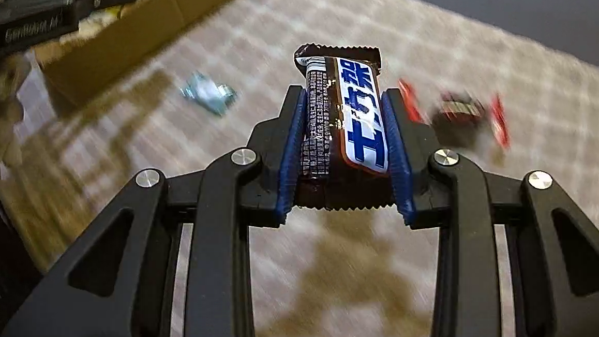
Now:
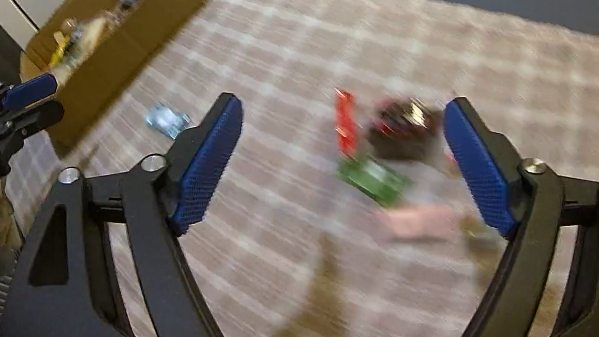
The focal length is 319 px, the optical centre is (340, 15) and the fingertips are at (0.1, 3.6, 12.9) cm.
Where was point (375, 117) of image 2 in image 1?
[440, 105]
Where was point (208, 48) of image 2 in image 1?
[256, 28]
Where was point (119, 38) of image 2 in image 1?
[164, 2]
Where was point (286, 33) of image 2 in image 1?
[339, 26]
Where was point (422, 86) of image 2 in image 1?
[466, 87]
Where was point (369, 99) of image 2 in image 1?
[426, 92]
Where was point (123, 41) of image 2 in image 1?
[168, 6]
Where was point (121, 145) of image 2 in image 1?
[145, 112]
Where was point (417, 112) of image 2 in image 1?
[473, 104]
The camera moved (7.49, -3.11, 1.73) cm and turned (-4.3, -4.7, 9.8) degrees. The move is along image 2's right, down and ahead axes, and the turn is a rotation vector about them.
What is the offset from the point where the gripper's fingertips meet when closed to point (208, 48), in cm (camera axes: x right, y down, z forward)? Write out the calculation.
In image 1: (256, 28)
Lens distortion: too large to triangulate
Estimated depth: about 29.5 cm
Right of the camera: about -13.1 cm
Down from the camera: about 3.3 cm
From the fingertips = (right, down, depth) - fingertips = (-13.1, 3.3, 29.5) - (0.1, 3.6, 12.9) = (-13.2, -0.3, 16.6) cm
Would closing now pinch that exact spot? no
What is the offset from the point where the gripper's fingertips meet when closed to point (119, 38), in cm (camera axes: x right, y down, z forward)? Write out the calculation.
In image 1: (164, 2)
Lens distortion: too large to triangulate
Estimated depth: about 25.7 cm
Right of the camera: about -21.6 cm
Down from the camera: about 2.3 cm
From the fingertips = (right, down, depth) - fingertips = (-21.6, 2.3, 25.7) - (0.1, 3.6, 12.9) = (-21.7, -1.3, 12.8) cm
Would closing now pinch that exact spot? no
